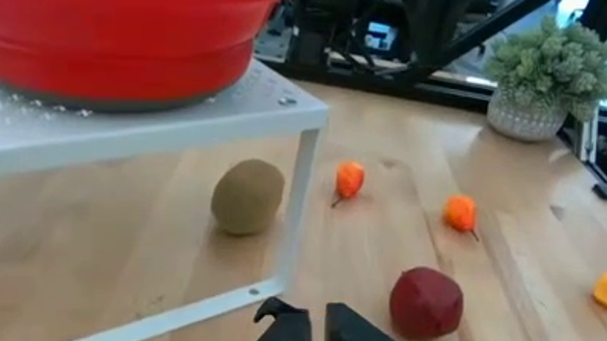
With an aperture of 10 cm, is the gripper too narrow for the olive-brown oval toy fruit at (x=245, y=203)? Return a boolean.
False
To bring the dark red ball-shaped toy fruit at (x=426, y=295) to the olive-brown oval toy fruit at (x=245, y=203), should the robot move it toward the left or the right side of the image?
Left.
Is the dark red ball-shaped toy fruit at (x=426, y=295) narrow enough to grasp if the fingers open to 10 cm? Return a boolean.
True
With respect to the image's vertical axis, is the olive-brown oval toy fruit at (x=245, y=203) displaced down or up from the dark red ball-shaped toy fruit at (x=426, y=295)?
Up.
